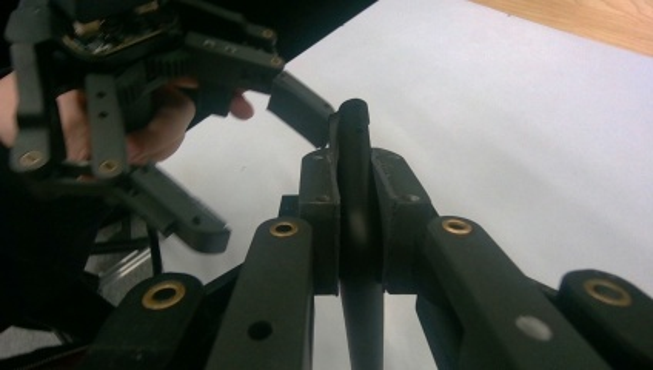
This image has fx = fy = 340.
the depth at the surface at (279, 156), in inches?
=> 15.7 inches
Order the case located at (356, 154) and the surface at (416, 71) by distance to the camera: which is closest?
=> the case located at (356, 154)
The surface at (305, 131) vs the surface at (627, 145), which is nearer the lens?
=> the surface at (305, 131)
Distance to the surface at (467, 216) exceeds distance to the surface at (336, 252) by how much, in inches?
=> 7.6 inches
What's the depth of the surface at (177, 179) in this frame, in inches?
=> 17.7 inches
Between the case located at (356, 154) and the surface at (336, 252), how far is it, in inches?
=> 1.3 inches
